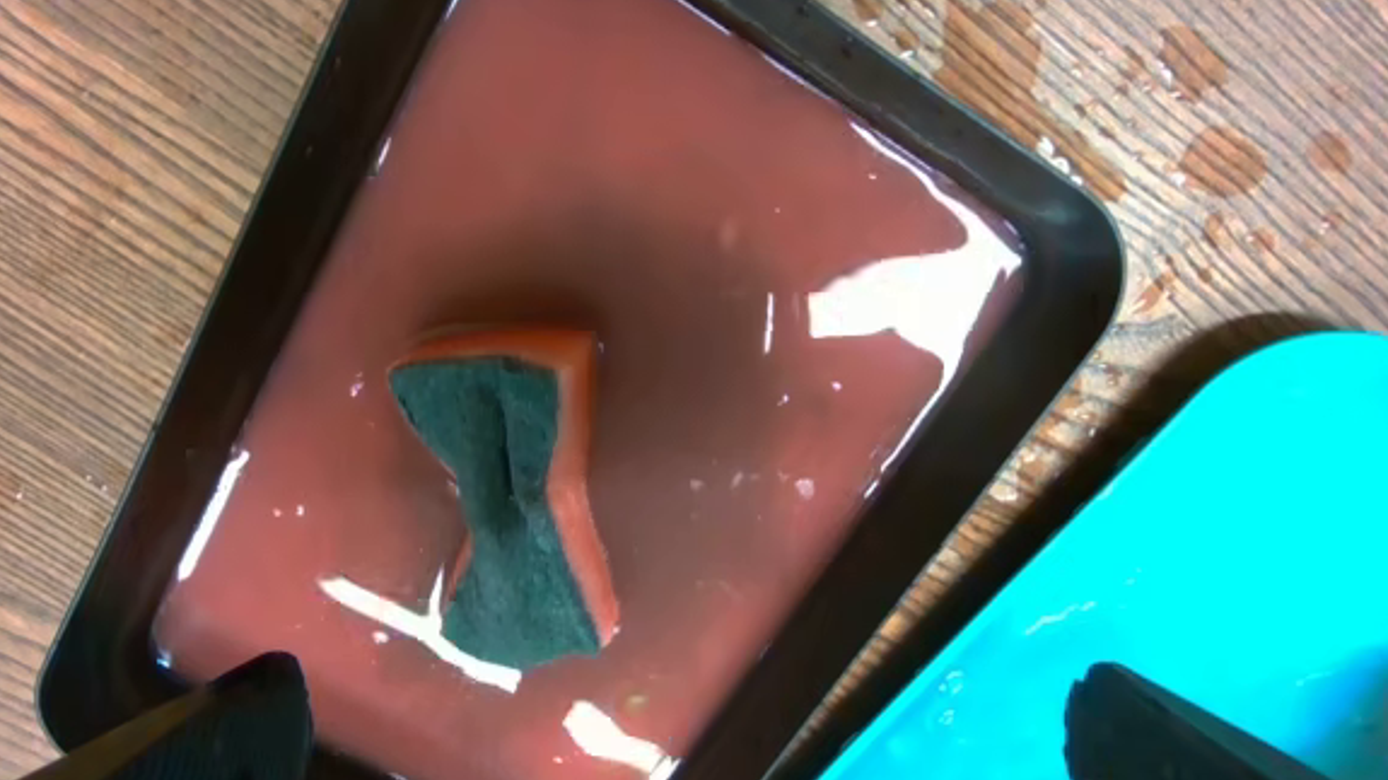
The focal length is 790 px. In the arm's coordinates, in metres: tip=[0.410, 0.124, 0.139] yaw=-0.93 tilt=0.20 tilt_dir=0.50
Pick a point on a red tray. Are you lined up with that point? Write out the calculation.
Red tray: at (713, 346)
Going straight down, the gripper lands at: (675, 411)
Gap right in the image: about 0.012 m
Gap up in the image: about 0.019 m
Image right, in the arm's axes = (cos(yaw), sin(yaw)) = (cos(-0.93), sin(-0.93)) = (0.598, -0.802)
Image up, in the arm's axes = (-sin(yaw), cos(yaw)) = (0.802, 0.598)
Move = gap right * image right + gap up * image up = 0.012 * (0.598, -0.802) + 0.019 * (0.802, 0.598) = (0.022, 0.002) m
New position = tip + move = (0.410, 0.124) + (0.022, 0.002) = (0.432, 0.126) m
Length of the move = sqrt(0.022^2 + 0.002^2) = 0.022 m
Lined up (within 0.02 m)? 0.022 >= 0.02, so no
